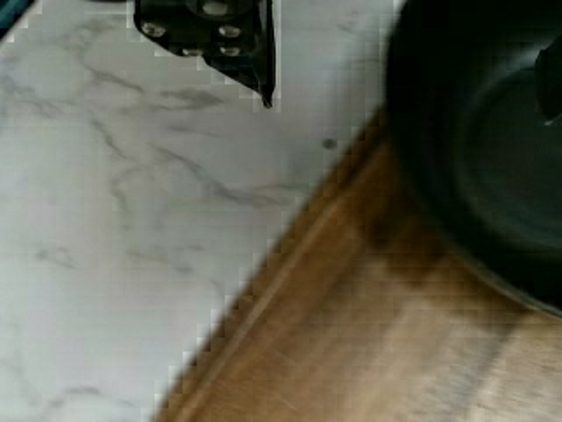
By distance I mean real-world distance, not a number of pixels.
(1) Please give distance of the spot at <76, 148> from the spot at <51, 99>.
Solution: 3.6 cm
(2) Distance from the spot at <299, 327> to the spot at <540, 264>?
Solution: 11.0 cm
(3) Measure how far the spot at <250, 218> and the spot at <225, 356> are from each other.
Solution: 6.9 cm
